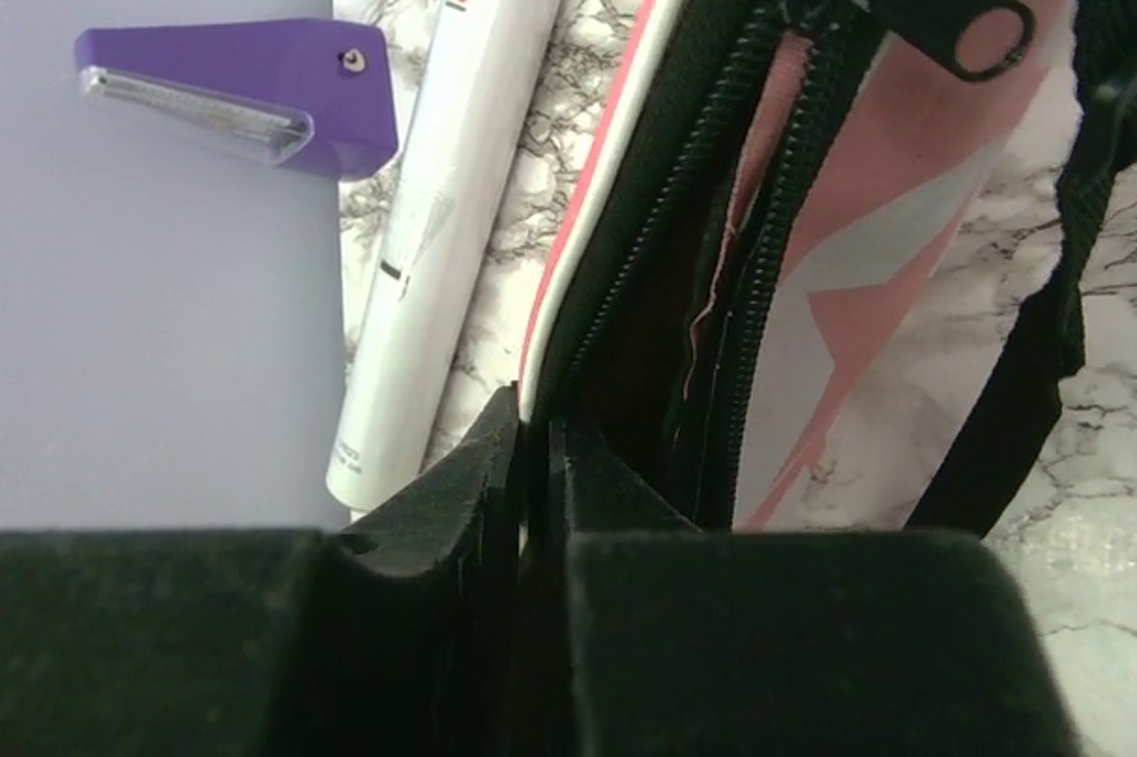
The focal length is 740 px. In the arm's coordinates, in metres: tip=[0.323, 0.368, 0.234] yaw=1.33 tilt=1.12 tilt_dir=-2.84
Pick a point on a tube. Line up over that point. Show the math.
Tube: pixel (444, 197)
Where the gripper would land: (940, 357)
Gap right in the picture ≈ -0.257 m
Gap up in the picture ≈ 0.090 m
Picture right, in the arm's axes = (cos(yaw), sin(yaw)) = (cos(1.33), sin(1.33)) = (0.238, 0.971)
Picture up, in the arm's axes = (-sin(yaw), cos(yaw)) = (-0.971, 0.238)
Move = gap right * picture right + gap up * picture up = -0.257 * (0.238, 0.971) + 0.090 * (-0.971, 0.238) = (-0.149, -0.228) m
New position = tip + move = (0.323, 0.368) + (-0.149, -0.228) = (0.174, 0.140) m
Distance to move = sqrt((-0.149)^2 + (-0.228)^2) = 0.272 m
Lined up before the move (within 0.02 m)? 0.272 >= 0.02, so no
